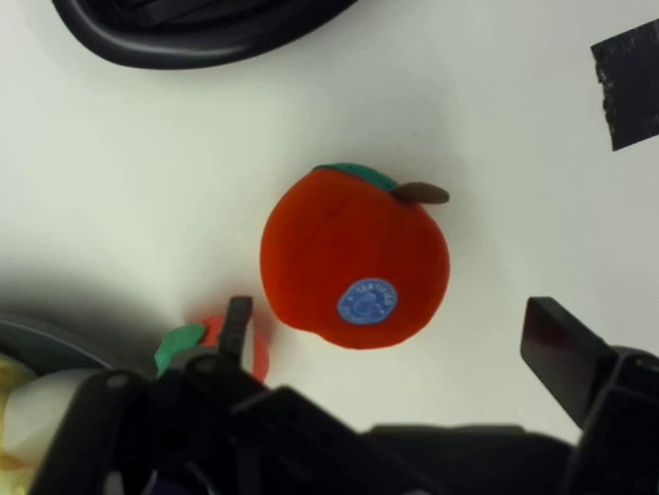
### distance from camera to the peach toy at (353, 240)? A rough figure will do.
20 cm

### distance from camera to point (587, 279)? A rough figure will do.
27 cm

### distance from camera to point (599, 29)? A rough figure will do.
23 cm

### distance from camera to point (137, 275)? A rough figure will do.
26 cm

### distance from camera to point (78, 258)? A rough figure will do.
26 cm

### distance from camera to point (51, 368)? A rough figure will do.
27 cm

### Less than 10 cm from the camera: is that where point (460, 359) is?
No

